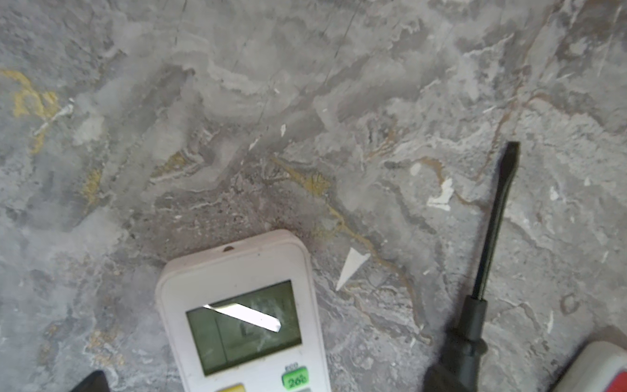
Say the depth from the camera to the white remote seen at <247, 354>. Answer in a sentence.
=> From the viewpoint of this photo, the white remote seen at <247, 354> is 11.4cm away.
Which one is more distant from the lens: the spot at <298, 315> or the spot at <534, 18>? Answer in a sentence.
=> Checking the spot at <298, 315> against the spot at <534, 18>, the farther from the camera turns out to be the spot at <534, 18>.
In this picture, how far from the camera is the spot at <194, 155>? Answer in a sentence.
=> The distance between the lens and the spot at <194, 155> is 10.7cm.
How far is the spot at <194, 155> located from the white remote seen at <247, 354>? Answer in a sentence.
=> The direct distance between the spot at <194, 155> and the white remote seen at <247, 354> works out to 7.1cm.
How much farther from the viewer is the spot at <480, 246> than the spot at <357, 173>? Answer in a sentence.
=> Along the optical axis, the spot at <480, 246> is offset behind the spot at <357, 173> by 3.1cm.
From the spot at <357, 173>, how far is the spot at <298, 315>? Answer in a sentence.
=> Measured in 3D, the distance from the spot at <357, 173> to the spot at <298, 315> is 5.6cm.
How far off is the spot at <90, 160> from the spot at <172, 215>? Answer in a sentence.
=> In the real scene, the spot at <172, 215> and the spot at <90, 160> are separated by 3.2cm, point to point.
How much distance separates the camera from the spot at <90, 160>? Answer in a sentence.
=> The depth of the spot at <90, 160> is 9.6cm.
